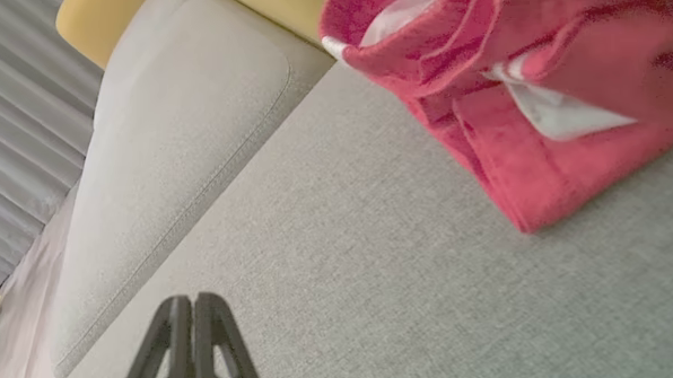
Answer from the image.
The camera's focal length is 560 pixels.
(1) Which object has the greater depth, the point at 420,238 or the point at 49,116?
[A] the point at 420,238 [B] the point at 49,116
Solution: B
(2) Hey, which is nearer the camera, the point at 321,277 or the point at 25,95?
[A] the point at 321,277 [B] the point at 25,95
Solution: A
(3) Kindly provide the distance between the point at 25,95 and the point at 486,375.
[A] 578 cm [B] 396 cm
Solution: B
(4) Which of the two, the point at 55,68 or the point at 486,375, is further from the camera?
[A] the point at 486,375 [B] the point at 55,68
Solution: B
